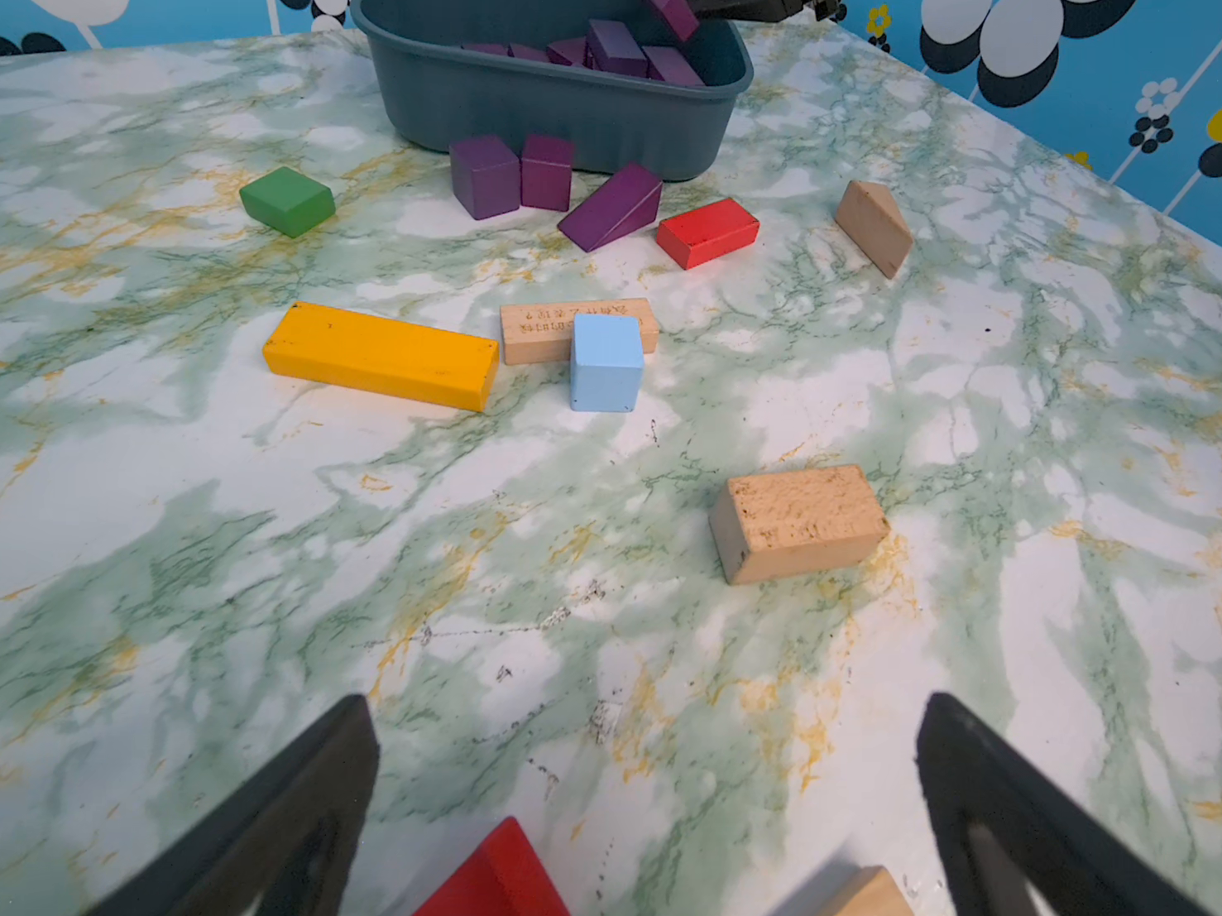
The tan block at (799, 523), when compared with the cube at (286, 199) in the photo, sits on the right.
Considering only the image's vertical axis, the way the cube at (286, 199) lies from the tan block at (799, 523) is up.
